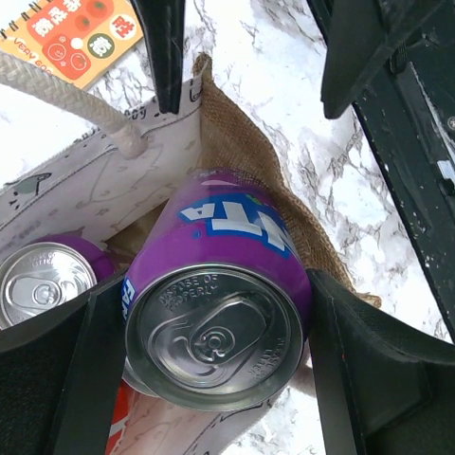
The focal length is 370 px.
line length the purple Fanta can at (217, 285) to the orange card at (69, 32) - 30.8 cm
